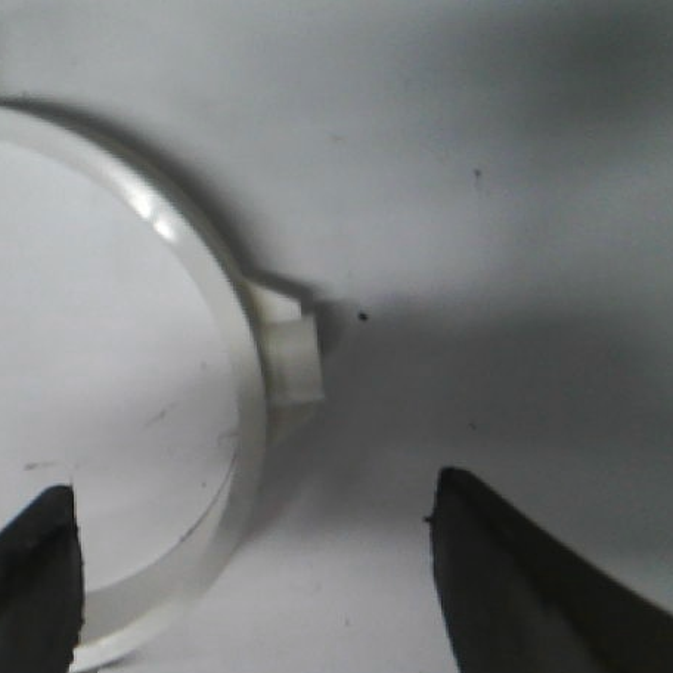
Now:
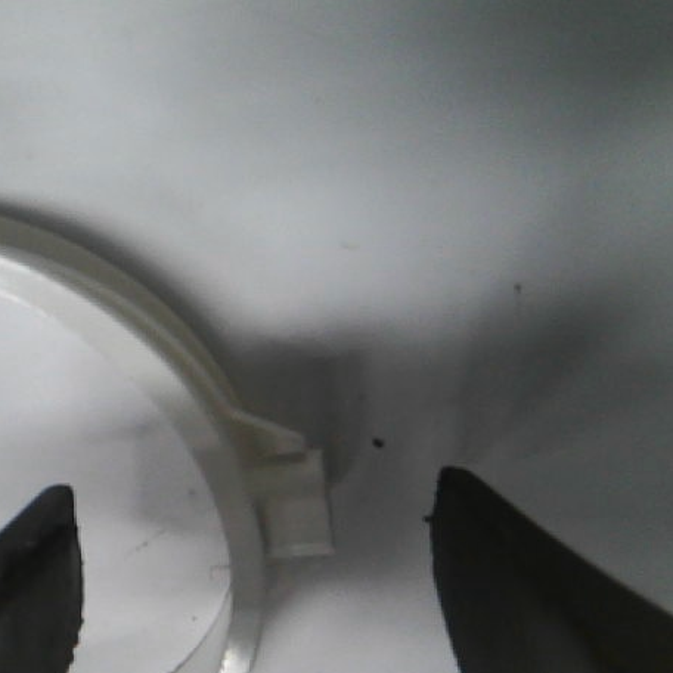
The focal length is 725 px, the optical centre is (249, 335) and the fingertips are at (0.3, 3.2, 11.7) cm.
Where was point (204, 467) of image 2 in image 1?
[222, 331]
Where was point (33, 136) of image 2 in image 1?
[77, 45]
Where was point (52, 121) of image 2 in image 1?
[93, 33]
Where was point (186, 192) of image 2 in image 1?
[201, 93]
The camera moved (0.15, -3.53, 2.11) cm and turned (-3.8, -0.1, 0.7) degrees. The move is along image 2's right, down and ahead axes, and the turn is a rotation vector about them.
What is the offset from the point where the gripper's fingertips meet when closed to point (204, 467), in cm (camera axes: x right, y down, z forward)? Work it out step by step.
In image 1: (222, 331)
Lens distortion: small
Without the rotation = (222, 331) rotated by (3.8, 0.1, -0.7) degrees = (223, 283)
Disparity in y = 283 - 467 = -184 px
Pixels from centre = 283 - 335 = -52 px
Depth = (focal length × move down - pixels from centre × move ahead) / disparity = (725 × (-3.53) - (-52) × 2.11) / (-184) = (-2559.25 - (-109.72)) / (-184) = -2449.53 / (-184) = 13.3 cm
Right of the camera = (x - centre x) × depth / focal length = (204 - 249) × 13.3 / 725 = -0.8 cm
Down from the camera = (y - centre y) × depth / focal length = (467 - 335) × 13.3 / 725 = 2.4 cm
From the fingertips = (right, down, depth) - fingertips = (-0.8, 2.4, 13.3) - (0.3, 3.2, 11.7) = (-1.1, -0.8, 1.6) cm
Between the fingers? no
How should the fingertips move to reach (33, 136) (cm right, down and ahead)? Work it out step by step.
In image 1: (77, 45)
Lens distortion: small
Without the rotation = (77, 45) rotated by (3.8, 0.1, -0.7) degrees = (69, -10)
Disparity in y = -10 - 136 = -146 px
Pixels from centre = -10 - 335 = -345 px
Depth = (focal length × move down - pixels from centre × move ahead) / disparity = (725 × (-3.53) - (-345) × 2.11) / (-146) = (-2559.25 - (-727.95)) / (-146) = -1831.3 / (-146) = 12.5 cm
Right of the camera = (x - centre x) × depth / focal length = (33 - 249) × 12.5 / 725 = -3.7 cm
Down from the camera = (y - centre y) × depth / focal length = (136 - 335) × 12.5 / 725 = -3.4 cm
From the fingertips = (right, down, depth) - fingertips = (-3.7, -3.4, 12.5) - (0.3, 3.2, 11.7) = (-4.0, -6.6, 0.8) cm
Between the fingers? no
